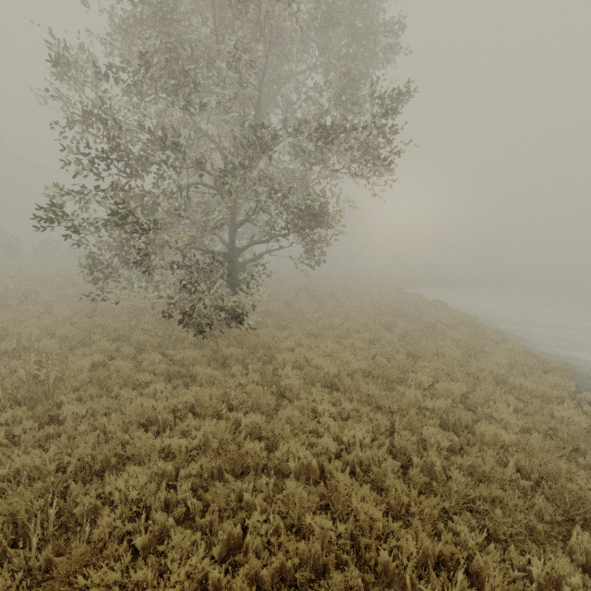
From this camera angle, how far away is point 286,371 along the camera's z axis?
836 cm

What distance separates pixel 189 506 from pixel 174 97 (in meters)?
11.6

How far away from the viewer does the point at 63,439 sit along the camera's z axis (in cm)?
511

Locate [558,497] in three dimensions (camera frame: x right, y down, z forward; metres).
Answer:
(4.25, 3.26, 4.78)

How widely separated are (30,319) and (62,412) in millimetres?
7252

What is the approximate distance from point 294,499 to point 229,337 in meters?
7.42

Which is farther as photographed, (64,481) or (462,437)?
(462,437)

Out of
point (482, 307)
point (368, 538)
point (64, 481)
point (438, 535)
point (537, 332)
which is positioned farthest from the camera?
point (482, 307)

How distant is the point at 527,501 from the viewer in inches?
182

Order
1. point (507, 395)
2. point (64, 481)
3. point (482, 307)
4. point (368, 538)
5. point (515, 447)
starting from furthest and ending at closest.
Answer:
point (482, 307)
point (507, 395)
point (515, 447)
point (64, 481)
point (368, 538)

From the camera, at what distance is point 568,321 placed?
2327 centimetres

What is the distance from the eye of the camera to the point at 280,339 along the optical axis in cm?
1202

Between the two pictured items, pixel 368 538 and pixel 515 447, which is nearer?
pixel 368 538

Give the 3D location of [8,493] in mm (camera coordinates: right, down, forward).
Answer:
(-4143, 2862, 4270)

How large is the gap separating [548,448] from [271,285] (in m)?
20.8

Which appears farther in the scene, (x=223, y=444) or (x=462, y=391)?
(x=462, y=391)

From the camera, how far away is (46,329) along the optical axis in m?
10.6

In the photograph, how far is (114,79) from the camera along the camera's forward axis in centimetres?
716

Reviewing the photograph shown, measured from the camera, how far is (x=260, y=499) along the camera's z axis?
14.8 ft

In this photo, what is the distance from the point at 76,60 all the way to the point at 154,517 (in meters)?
9.71

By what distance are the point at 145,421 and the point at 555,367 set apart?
14.2m

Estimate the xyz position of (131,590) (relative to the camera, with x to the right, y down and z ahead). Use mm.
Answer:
(-1765, 3177, 3182)

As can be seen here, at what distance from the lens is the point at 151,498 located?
4262 millimetres
